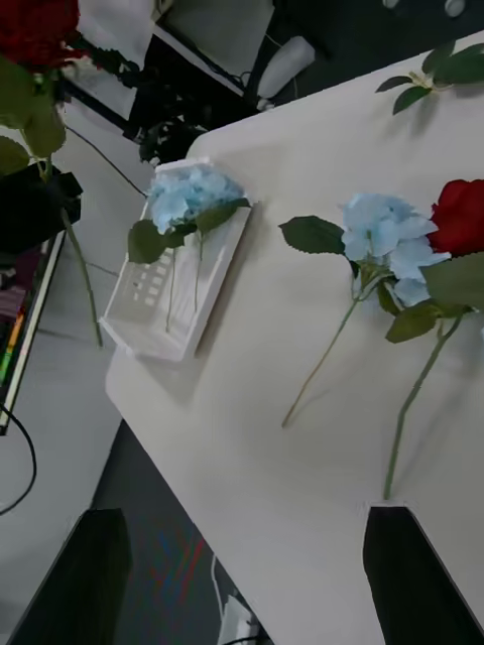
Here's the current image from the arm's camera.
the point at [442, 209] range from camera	34.7 cm
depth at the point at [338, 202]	54.8 cm
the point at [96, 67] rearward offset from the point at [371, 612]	64.8 cm
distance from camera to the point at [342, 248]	39.9 cm
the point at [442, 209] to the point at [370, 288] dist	10.1 cm
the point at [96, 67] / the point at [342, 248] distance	97.1 cm
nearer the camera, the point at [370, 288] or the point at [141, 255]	the point at [370, 288]
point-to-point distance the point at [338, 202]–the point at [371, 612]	47.5 cm
